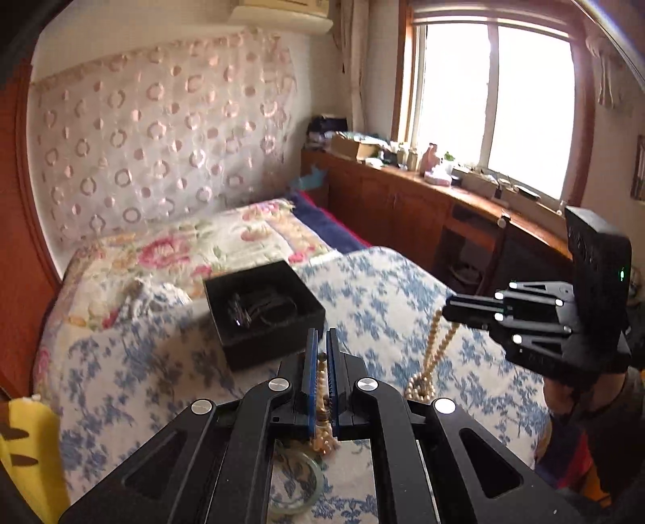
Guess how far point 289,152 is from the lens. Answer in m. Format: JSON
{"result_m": 2.07}
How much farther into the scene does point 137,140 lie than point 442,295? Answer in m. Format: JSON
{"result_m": 0.84}
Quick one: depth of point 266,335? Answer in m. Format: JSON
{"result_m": 0.26}
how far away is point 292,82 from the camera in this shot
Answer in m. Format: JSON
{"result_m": 1.68}
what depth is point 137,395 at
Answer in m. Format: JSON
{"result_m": 0.21}
